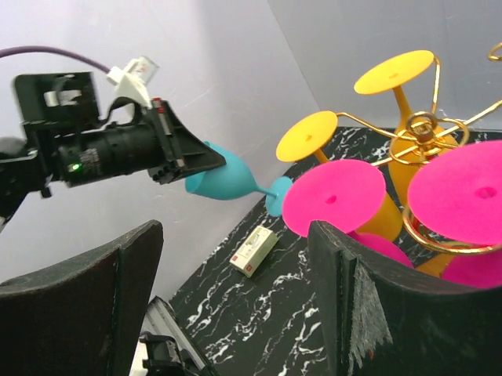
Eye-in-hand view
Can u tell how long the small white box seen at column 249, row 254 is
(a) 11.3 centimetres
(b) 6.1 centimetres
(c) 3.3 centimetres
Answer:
a
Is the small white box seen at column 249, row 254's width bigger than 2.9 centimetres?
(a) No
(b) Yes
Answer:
b
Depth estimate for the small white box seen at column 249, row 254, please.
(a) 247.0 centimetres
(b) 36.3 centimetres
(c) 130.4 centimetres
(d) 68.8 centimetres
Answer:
d
